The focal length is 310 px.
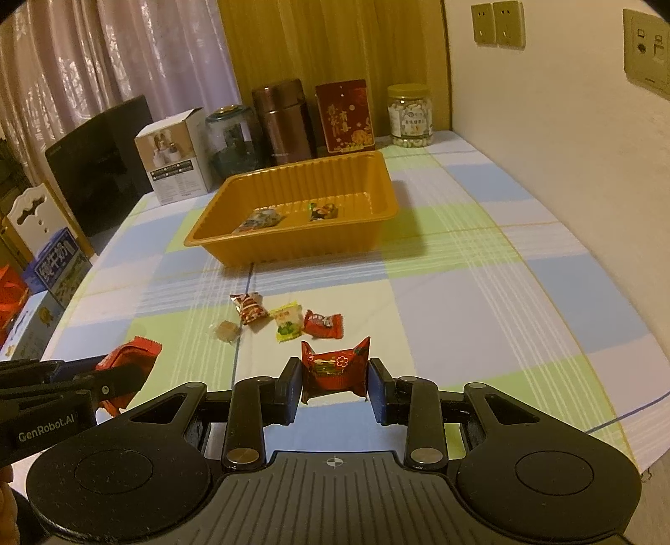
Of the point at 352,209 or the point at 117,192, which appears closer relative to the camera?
the point at 352,209

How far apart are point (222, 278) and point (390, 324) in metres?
0.238

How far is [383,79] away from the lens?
607 millimetres

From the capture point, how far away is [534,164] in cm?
41.5

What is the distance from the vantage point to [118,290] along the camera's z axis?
43.0cm

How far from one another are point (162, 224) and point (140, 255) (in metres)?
0.099

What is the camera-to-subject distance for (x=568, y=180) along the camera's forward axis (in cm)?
34.2

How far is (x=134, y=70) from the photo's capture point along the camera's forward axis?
105.6 centimetres

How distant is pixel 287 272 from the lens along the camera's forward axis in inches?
15.46

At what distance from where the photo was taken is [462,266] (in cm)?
34.8

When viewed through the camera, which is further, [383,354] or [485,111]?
[485,111]

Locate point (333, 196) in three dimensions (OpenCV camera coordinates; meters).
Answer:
(-0.004, -0.156, 0.513)

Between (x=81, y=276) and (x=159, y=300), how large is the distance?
72.8cm

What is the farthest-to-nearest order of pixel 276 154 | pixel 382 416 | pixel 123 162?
pixel 123 162, pixel 276 154, pixel 382 416

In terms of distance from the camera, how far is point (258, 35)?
0.507m

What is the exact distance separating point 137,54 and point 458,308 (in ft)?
5.898

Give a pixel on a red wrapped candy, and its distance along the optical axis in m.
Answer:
[336,370], 0.133 m

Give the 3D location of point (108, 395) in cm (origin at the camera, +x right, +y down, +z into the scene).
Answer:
(-12.6, 5.9, 13.4)
